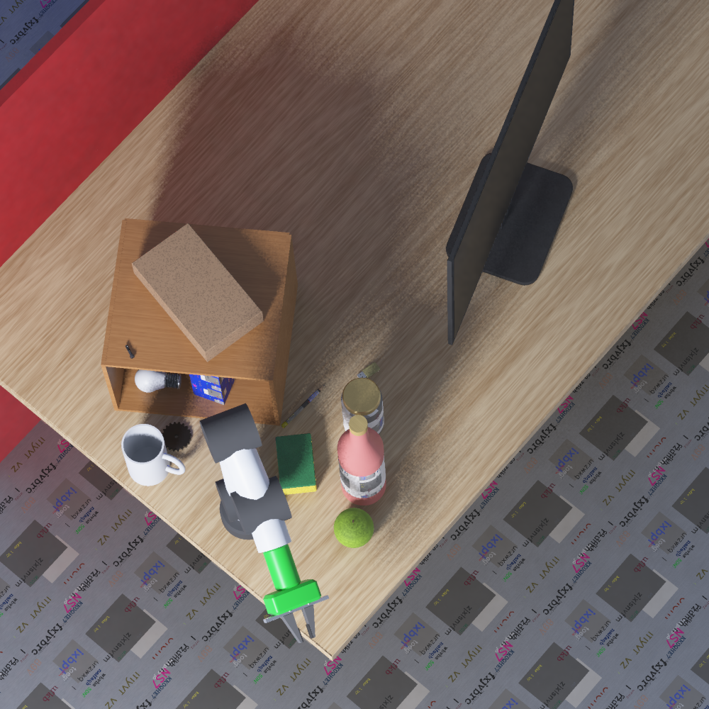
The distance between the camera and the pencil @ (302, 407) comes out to 5.32m.
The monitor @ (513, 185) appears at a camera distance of 5.31m.
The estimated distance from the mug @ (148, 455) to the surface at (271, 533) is 0.42m.
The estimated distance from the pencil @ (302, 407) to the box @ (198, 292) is 0.32m.
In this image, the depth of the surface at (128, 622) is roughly 5.95m.
